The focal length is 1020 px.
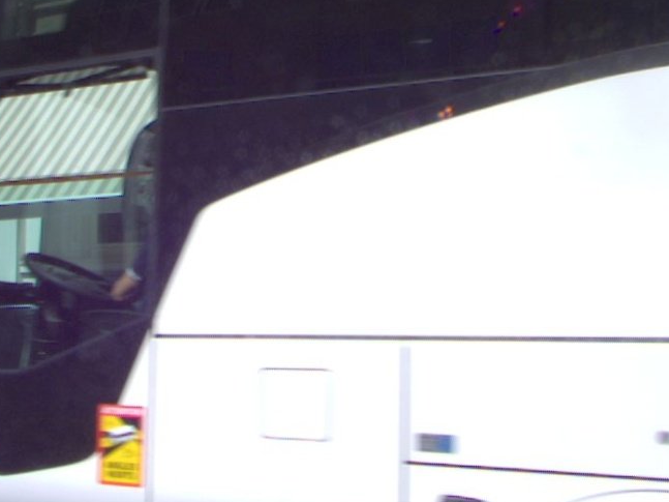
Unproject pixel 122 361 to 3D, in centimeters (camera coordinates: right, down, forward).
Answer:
(-67, 34, 315)

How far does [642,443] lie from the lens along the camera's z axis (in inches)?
106

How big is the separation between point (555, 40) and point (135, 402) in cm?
161

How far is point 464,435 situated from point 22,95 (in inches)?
76.9

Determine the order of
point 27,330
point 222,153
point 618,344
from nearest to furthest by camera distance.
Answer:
point 618,344
point 222,153
point 27,330

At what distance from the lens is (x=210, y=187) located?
125 inches

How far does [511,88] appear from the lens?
286 centimetres

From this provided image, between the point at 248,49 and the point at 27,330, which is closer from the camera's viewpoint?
the point at 248,49

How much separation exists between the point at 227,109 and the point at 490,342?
1.03 meters

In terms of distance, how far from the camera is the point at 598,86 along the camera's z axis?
283 cm

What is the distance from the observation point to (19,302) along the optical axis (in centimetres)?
376

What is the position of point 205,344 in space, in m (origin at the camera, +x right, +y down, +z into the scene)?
(-0.41, 0.28, 3.14)

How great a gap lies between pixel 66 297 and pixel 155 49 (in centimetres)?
91

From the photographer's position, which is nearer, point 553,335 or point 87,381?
point 553,335

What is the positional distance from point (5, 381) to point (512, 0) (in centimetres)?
195

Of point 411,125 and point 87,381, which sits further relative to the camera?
point 87,381

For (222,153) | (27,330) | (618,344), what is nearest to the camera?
(618,344)

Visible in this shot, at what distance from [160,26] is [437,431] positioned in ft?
4.80

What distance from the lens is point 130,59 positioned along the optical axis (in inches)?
130

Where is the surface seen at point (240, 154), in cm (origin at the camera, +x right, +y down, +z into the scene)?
(-29, -28, 307)

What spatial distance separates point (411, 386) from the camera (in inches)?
113

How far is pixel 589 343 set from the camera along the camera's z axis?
2759 mm

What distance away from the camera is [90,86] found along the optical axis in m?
3.43
